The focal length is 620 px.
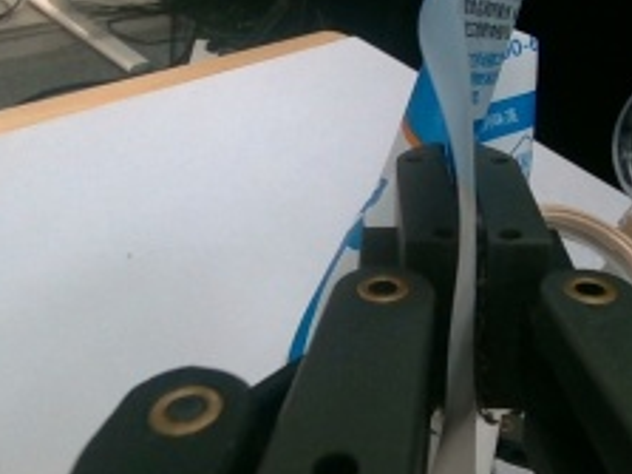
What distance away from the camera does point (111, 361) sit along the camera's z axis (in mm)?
303

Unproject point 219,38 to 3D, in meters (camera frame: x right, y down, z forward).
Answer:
(-0.290, -0.611, 1.920)

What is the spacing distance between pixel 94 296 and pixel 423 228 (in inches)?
10.76

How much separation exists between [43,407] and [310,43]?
0.435 metres

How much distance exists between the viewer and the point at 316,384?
0.063 metres

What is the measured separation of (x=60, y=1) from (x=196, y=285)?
1.790 meters

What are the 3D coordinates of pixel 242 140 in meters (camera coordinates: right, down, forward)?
(-0.052, -0.070, 0.453)

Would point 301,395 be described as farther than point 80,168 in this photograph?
No

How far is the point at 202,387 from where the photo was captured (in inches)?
2.63

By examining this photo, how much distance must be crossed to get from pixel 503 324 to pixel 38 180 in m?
0.359

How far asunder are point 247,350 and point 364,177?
0.175 meters

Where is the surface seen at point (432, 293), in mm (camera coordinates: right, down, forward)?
(15, 7, 76)

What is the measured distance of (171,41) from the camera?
1.891 metres

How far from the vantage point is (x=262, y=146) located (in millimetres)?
451

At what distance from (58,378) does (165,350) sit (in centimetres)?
4.6

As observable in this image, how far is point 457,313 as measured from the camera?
3.35 inches

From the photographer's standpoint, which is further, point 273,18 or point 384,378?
point 273,18

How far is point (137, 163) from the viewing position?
415 millimetres

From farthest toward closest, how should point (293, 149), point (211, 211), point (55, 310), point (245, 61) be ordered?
point (245, 61) → point (293, 149) → point (211, 211) → point (55, 310)

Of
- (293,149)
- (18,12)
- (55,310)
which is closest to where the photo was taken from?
(55,310)

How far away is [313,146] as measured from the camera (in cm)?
46.4

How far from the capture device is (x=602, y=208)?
0.478m

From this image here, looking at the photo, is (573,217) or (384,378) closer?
(384,378)
